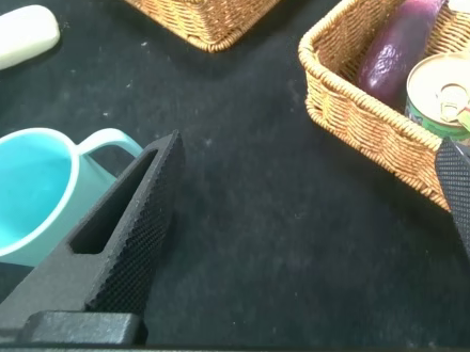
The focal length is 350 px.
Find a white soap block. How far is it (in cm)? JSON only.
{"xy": [19, 35], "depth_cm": 37.3}
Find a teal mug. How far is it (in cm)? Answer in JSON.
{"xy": [31, 182], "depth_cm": 23.4}
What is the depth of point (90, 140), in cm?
20.9
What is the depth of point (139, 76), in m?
0.354
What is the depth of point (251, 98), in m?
0.321
